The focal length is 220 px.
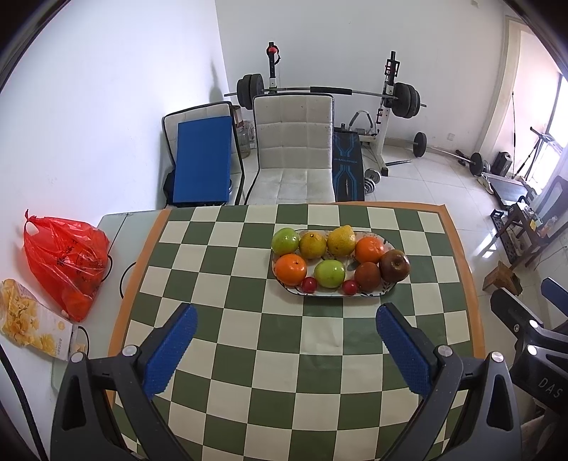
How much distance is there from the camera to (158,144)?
36.49 inches

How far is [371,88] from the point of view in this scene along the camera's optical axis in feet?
5.22

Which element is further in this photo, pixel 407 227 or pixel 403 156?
pixel 403 156

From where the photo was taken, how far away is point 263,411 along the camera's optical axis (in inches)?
11.46

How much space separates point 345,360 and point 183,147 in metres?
1.09

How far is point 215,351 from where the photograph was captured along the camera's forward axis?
0.36 m

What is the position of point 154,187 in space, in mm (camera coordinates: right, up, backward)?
(-674, 274, -957)

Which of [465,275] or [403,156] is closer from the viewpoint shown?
[465,275]

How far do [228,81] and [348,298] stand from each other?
2.18m

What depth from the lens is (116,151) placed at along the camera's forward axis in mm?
647

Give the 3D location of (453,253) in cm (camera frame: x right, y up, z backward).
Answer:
(44.2, -3.3, -44.7)

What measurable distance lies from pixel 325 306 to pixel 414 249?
10.44 inches

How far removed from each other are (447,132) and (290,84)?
1.82 meters

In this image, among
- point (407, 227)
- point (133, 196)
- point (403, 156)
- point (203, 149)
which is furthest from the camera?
point (403, 156)

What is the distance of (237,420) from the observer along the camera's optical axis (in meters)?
0.28

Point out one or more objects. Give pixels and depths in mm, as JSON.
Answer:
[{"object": "oval patterned ceramic plate", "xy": [387, 289], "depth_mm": 388}]

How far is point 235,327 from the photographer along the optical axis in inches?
15.31

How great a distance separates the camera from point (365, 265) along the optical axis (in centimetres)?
39.0
